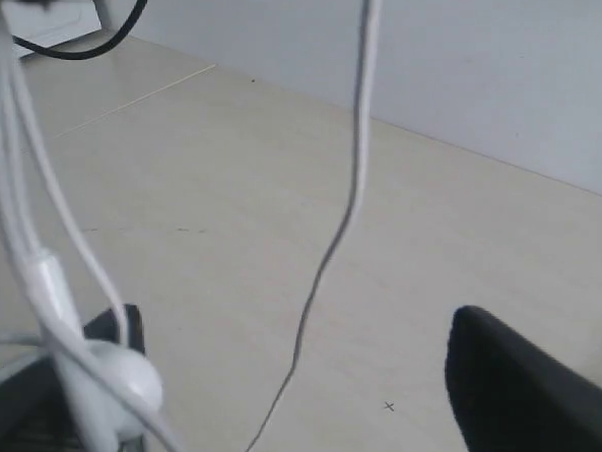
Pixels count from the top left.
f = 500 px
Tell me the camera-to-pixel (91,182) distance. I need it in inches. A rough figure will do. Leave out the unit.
29
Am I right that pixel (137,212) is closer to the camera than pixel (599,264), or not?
No.
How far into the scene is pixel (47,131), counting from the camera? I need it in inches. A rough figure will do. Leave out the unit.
34
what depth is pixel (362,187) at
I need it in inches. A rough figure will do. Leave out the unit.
26
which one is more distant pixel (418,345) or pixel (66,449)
pixel (418,345)
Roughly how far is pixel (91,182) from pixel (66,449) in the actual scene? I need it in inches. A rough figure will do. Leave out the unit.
28
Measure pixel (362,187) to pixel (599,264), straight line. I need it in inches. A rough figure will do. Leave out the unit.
11
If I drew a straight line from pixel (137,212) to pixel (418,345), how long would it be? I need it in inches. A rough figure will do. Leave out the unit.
16
